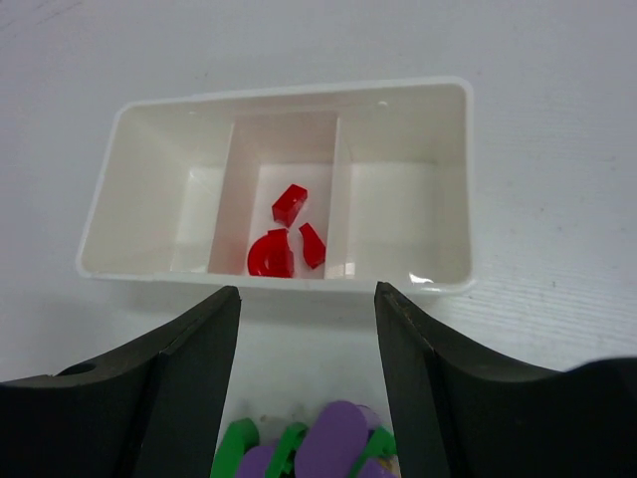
camera to the surface at (156, 407) distance pls -> 7.6 centimetres
Out of the surface at (533, 267) and the surface at (117, 93), which is closer in? -> The surface at (533, 267)
Tell me the distance from the camera to the surface at (194, 170). -> 38.6 centimetres
